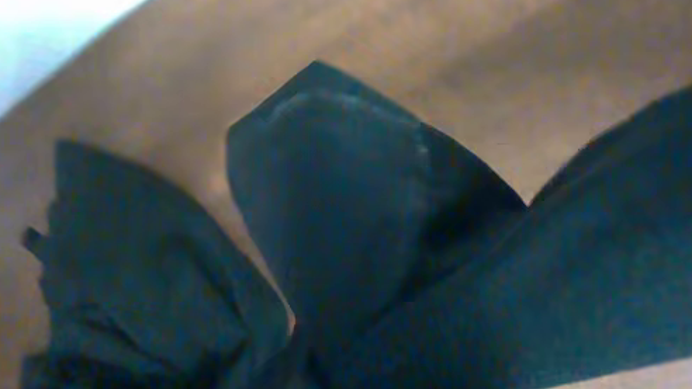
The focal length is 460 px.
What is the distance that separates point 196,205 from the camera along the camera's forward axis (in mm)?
304

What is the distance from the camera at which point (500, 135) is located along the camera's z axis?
0.791 feet

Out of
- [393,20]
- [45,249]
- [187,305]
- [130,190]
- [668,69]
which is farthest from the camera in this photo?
[45,249]

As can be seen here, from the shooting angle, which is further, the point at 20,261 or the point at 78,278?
the point at 20,261

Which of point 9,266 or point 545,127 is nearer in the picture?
point 545,127

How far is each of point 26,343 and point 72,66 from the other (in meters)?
0.234

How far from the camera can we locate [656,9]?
0.705 feet

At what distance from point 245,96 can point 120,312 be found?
0.168 metres

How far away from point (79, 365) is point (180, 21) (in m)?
0.256

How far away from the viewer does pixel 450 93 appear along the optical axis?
0.248 meters

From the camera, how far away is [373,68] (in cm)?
26.3

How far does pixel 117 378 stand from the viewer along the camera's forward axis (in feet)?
1.006

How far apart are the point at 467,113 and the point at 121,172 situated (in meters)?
0.240

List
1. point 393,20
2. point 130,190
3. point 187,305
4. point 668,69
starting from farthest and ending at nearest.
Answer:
1. point 130,190
2. point 187,305
3. point 393,20
4. point 668,69

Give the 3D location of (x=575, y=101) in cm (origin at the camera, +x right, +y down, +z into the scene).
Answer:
(11.5, -4.6, 22.8)

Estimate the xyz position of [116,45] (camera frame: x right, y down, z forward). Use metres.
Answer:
(-0.169, -0.109, 0.332)

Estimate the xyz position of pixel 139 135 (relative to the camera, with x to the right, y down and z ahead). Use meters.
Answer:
(-0.148, -0.042, 0.326)

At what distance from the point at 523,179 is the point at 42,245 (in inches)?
13.99

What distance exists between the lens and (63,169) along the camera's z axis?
1.148 feet

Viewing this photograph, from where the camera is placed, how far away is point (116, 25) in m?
0.321

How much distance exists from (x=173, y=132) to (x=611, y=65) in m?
0.266

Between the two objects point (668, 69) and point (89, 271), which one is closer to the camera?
point (668, 69)

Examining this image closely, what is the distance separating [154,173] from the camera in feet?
1.051
